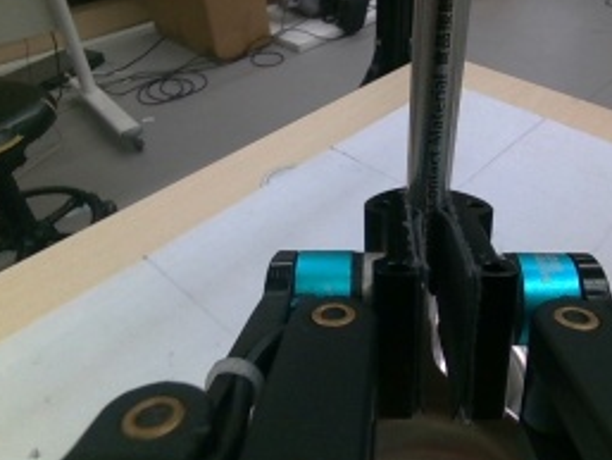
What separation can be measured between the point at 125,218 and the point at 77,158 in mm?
1408

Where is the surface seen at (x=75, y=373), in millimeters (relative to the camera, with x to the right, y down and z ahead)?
(-140, 88, 342)

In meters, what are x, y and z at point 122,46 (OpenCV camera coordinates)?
(-0.816, -0.830, 2.420)

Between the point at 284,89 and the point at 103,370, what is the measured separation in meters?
1.798

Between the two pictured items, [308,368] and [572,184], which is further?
[572,184]

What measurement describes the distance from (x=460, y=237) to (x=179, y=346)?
290mm

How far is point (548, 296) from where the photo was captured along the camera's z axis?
3.04 inches

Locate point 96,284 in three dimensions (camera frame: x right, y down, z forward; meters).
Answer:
(-0.152, 0.040, 0.406)

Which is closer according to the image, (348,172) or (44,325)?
(44,325)

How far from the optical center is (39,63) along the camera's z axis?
2175 millimetres

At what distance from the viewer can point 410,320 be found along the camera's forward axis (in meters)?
0.080

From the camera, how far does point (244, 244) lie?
0.418 meters

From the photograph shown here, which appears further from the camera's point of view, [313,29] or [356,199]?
[313,29]

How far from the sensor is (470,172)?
1.514 feet

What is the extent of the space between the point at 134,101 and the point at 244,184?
1.692m

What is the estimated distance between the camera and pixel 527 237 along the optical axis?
1.296 feet

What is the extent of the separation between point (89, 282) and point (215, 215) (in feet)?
0.347

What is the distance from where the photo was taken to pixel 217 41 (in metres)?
2.179

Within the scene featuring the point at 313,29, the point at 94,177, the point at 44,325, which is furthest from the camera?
the point at 313,29

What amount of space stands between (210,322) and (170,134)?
1.562m

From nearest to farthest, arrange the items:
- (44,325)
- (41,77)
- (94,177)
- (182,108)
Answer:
1. (44,325)
2. (94,177)
3. (182,108)
4. (41,77)

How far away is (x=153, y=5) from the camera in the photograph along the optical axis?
7.861ft

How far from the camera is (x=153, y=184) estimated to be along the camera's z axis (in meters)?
1.617
